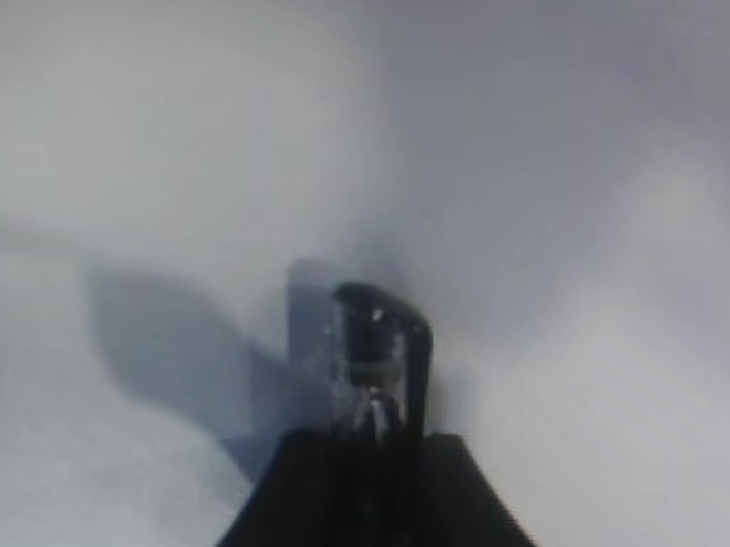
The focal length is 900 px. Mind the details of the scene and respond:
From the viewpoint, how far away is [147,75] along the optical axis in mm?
101

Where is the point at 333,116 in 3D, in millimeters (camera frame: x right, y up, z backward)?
(-4, 19, -105)

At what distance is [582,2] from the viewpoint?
0.10m

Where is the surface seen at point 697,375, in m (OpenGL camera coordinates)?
(0.046, -0.014, -0.125)

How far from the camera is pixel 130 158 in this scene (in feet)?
0.34

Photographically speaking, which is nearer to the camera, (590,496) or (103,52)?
(103,52)

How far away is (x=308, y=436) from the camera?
0.12m

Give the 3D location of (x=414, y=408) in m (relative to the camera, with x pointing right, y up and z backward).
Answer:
(0.006, -0.017, -0.111)

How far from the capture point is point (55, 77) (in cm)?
9.9

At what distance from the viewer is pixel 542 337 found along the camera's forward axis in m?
0.12

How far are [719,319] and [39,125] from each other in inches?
3.55

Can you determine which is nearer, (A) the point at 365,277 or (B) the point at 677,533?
(A) the point at 365,277

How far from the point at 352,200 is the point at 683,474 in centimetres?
6.4

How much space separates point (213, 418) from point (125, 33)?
49mm

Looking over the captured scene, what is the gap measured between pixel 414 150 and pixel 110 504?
0.06 metres

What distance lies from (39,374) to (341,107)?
0.05 m

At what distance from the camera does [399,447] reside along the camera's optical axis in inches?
4.28

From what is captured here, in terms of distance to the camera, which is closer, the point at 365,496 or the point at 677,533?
the point at 365,496

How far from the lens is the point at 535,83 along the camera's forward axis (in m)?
0.11

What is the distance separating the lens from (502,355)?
4.70 inches
